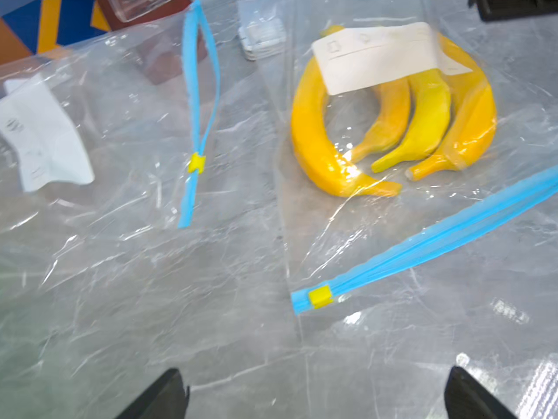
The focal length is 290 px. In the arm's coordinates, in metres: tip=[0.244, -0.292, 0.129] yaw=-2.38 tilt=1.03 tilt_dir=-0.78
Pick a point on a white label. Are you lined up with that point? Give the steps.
White label: at (28, 116)
Spot straight below the gripper: (325, 399)
Offset right in the picture: about -0.252 m
Offset up in the picture: about 0.197 m
Picture right, in the arm's axes = (cos(yaw), sin(yaw)) = (cos(-2.38), sin(-2.38)) = (-0.724, -0.690)
Picture up, in the arm's axes = (-sin(yaw), cos(yaw)) = (0.690, -0.724)
Move = offset right * picture right + offset up * picture up = -0.252 * (-0.724, -0.690) + 0.197 * (0.690, -0.724) = (0.318, 0.031) m
New position = tip + move = (0.244, -0.292) + (0.318, 0.031) = (0.562, -0.261) m
Distance to move = sqrt(0.318^2 + 0.031^2) = 0.320 m
Lined up (within 0.02 m)? 0.320 >= 0.02, so no
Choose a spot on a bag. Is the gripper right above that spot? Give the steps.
Bag: at (54, 157)
Spot straight below the gripper: (325, 399)
Offset right in the picture: about -0.233 m
Offset up in the picture: about 0.171 m
Picture right, in the arm's axes = (cos(yaw), sin(yaw)) = (cos(-2.38), sin(-2.38)) = (-0.724, -0.690)
Picture up, in the arm's axes = (-sin(yaw), cos(yaw)) = (0.690, -0.724)
Move = offset right * picture right + offset up * picture up = -0.233 * (-0.724, -0.690) + 0.171 * (0.690, -0.724) = (0.287, 0.037) m
New position = tip + move = (0.244, -0.292) + (0.287, 0.037) = (0.531, -0.255) m
Distance to move = sqrt(0.287^2 + 0.037^2) = 0.289 m
Lined up (within 0.02 m)? 0.289 >= 0.02, so no
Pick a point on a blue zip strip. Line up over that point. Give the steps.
Blue zip strip: at (484, 217)
Spot straight below the gripper: (325, 399)
Offset right in the picture: about 0.135 m
Offset up in the picture: about 0.121 m
Picture right, in the arm's axes = (cos(yaw), sin(yaw)) = (cos(-2.38), sin(-2.38)) = (-0.724, -0.690)
Picture up, in the arm's axes = (-sin(yaw), cos(yaw)) = (0.690, -0.724)
Move = offset right * picture right + offset up * picture up = 0.135 * (-0.724, -0.690) + 0.121 * (0.690, -0.724) = (-0.014, -0.181) m
New position = tip + move = (0.244, -0.292) + (-0.014, -0.181) = (0.230, -0.473) m
Distance to move = sqrt((-0.014)^2 + (-0.181)^2) = 0.182 m
Lined up to begin with (within 0.02 m)? 0.182 >= 0.02, so no
